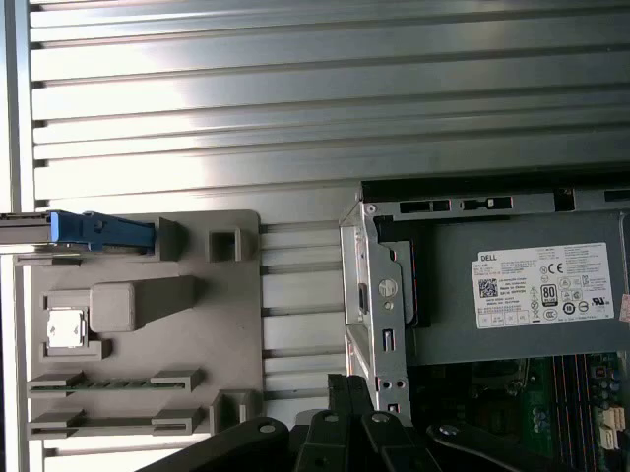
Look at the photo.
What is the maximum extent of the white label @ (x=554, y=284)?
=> It's about 3.1 inches long.
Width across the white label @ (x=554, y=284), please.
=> Looks like 1.6 inches.
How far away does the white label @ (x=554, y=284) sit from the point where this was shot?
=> 8.5 inches or so.
